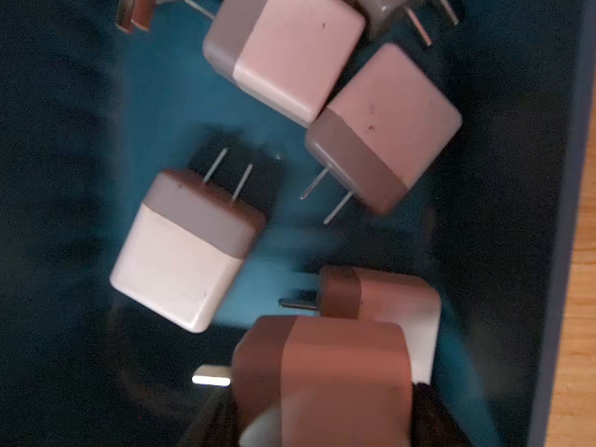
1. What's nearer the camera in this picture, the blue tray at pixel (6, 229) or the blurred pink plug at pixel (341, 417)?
That's the blurred pink plug.
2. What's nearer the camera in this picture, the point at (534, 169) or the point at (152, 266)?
That's the point at (534, 169).
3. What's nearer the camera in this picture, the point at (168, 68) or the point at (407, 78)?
That's the point at (407, 78).
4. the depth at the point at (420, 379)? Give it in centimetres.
12.6 cm.
